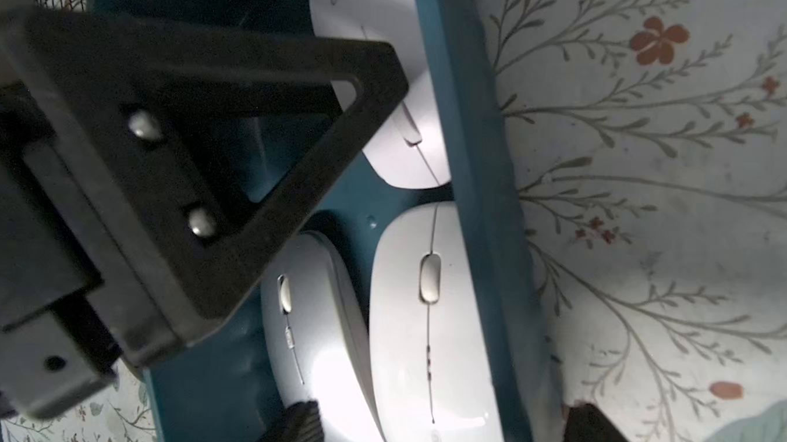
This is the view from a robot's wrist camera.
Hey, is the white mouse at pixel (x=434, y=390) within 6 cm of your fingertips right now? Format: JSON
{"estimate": true}
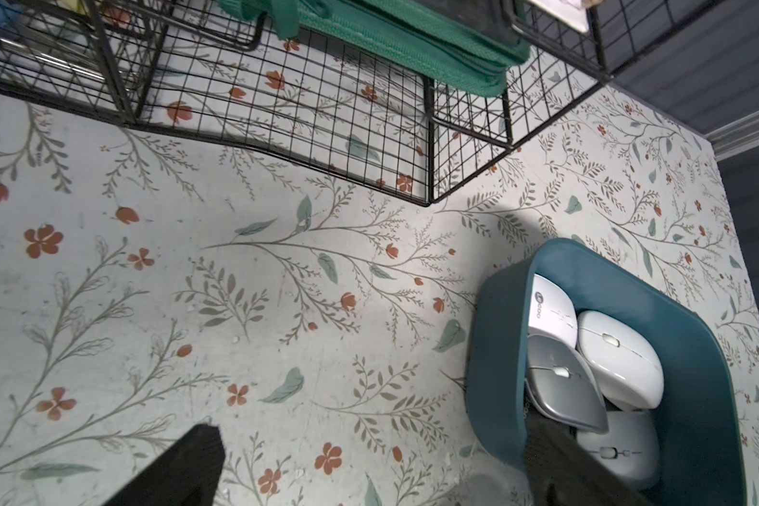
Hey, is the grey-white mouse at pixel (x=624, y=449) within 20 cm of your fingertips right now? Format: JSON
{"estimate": false}
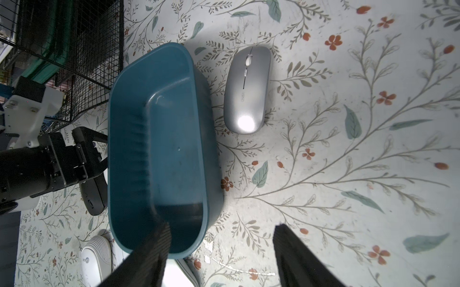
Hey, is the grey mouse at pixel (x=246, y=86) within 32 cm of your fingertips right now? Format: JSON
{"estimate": true}
